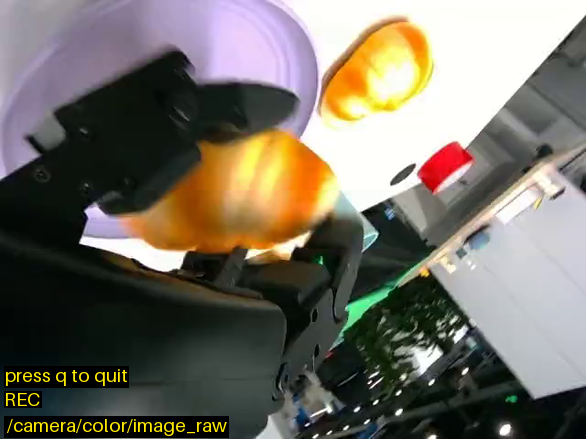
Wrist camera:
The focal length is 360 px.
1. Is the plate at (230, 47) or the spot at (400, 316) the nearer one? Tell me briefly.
It looks like the plate at (230, 47) is nearer.
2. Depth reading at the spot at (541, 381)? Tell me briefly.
2.22 meters.
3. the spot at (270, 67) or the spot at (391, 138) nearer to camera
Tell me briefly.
The spot at (270, 67) is nearer.
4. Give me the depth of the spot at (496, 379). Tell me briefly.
I'd say 4.01 meters.
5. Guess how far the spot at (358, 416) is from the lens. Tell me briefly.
About 4.54 meters from the camera.
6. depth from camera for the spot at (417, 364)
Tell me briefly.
Looks like 3.98 meters.
